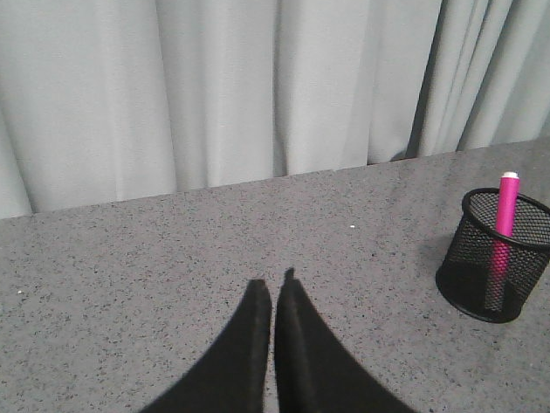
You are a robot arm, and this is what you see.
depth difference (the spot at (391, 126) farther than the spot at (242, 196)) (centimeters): 12.2
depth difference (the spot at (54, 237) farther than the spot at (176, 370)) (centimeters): 10.5
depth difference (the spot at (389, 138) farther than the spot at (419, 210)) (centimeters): 13.0
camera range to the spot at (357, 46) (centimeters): 50.3
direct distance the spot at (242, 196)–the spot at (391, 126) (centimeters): 27.5
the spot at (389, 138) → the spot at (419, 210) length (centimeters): 17.2
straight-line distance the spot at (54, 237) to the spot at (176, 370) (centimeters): 20.5
